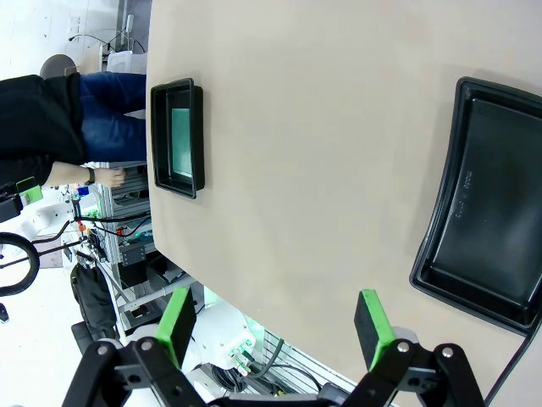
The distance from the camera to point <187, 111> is 0.483 m.
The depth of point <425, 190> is 0.260 m.
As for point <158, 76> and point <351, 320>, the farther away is point <158, 76>.
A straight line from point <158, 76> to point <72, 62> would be 1.377 m long.
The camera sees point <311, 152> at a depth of 0.339 m.
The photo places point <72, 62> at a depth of 1.342 m.
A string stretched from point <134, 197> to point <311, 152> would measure 1.935 m.
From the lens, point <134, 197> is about 1.991 m away.
